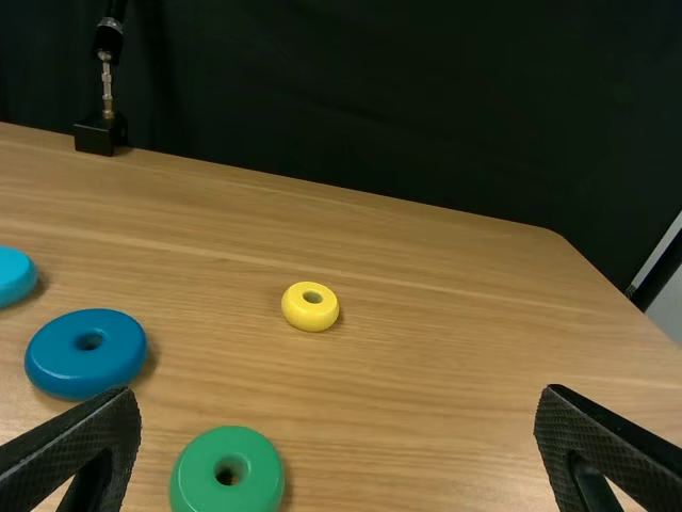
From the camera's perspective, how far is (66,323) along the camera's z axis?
0.867ft

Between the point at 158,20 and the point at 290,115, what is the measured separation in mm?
225

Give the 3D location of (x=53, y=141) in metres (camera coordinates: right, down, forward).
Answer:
(-0.366, -0.152, 0.533)

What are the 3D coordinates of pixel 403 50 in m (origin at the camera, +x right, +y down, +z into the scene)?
(0.102, -0.308, 0.610)

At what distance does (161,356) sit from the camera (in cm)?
28.6

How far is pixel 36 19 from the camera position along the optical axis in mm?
548

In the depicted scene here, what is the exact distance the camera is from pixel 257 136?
667 mm

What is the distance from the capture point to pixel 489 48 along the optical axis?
2.003 feet

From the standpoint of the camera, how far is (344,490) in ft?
0.78

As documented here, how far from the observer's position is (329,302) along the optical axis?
0.35 meters

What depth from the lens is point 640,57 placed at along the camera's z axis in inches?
24.39

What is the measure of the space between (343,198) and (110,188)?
11.58 inches

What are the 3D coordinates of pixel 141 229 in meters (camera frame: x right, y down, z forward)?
(-0.192, -0.028, 0.410)

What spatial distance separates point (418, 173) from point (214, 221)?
0.38m

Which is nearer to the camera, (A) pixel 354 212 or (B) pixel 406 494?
(B) pixel 406 494

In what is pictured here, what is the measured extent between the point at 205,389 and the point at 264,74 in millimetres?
505

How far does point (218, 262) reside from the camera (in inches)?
15.53

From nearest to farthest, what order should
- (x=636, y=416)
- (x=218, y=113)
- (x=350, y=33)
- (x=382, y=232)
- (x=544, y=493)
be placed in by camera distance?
(x=544, y=493)
(x=636, y=416)
(x=382, y=232)
(x=350, y=33)
(x=218, y=113)

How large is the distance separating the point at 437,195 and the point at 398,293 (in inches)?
14.06

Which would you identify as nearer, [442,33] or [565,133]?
[442,33]

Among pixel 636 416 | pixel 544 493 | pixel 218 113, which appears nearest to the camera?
pixel 544 493

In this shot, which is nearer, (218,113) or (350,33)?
(350,33)

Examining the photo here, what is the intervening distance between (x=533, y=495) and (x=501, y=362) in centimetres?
12.2
